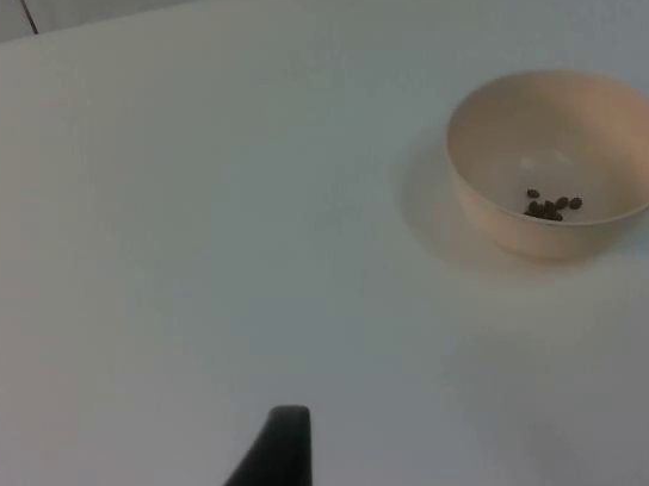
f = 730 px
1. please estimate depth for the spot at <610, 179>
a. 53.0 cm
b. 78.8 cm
a.
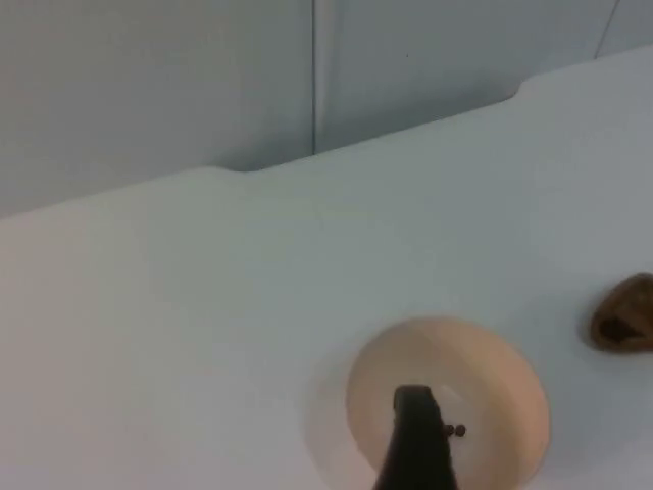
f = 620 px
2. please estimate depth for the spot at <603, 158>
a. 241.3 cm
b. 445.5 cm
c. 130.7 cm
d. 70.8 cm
d.
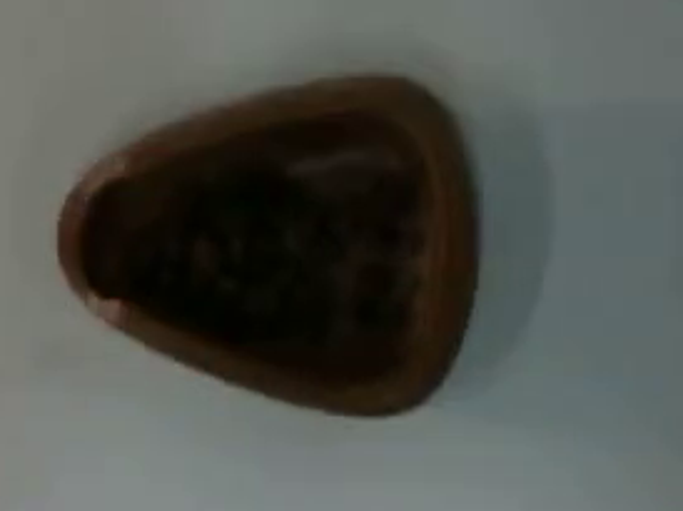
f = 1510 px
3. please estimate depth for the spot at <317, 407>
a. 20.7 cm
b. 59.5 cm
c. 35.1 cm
c.
